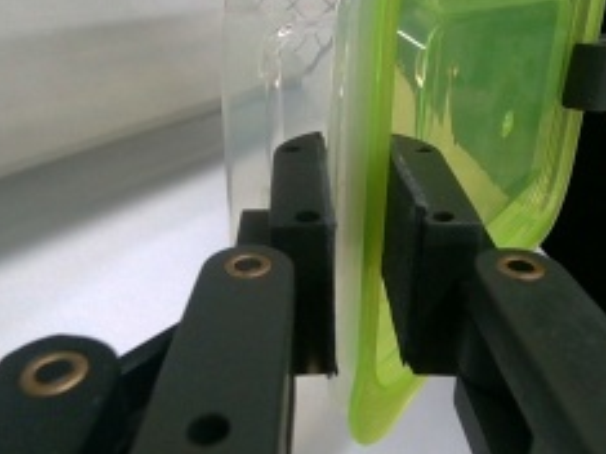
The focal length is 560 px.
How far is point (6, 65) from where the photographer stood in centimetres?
29.2

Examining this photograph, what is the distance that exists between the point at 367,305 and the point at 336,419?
9.03 inches

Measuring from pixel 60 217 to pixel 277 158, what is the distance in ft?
0.693

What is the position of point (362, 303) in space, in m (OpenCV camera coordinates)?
(0.012, 0.015, 0.110)

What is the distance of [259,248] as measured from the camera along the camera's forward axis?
80mm

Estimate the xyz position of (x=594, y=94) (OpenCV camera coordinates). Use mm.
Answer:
(106, -49, 199)

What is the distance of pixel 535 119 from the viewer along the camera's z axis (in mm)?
208

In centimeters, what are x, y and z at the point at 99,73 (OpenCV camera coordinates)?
(-11.9, -9.0, 32.5)

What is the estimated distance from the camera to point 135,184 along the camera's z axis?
1.045 ft

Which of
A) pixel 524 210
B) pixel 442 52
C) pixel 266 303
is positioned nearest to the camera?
pixel 266 303

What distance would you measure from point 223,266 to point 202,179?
0.910 feet

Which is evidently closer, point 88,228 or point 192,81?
point 88,228

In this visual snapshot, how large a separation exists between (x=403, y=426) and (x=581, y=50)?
24.0cm

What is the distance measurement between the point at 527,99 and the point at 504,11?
3.6 cm

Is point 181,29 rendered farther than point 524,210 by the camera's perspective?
Yes

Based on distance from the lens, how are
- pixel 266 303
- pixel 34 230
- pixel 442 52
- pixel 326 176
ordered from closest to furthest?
pixel 266 303, pixel 326 176, pixel 442 52, pixel 34 230

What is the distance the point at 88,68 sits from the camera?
32.3 centimetres

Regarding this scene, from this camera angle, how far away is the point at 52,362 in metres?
0.062

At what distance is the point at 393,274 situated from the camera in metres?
0.098

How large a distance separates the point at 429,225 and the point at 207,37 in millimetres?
358

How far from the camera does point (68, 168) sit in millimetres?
299

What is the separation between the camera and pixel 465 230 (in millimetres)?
82

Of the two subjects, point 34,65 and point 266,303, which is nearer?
point 266,303
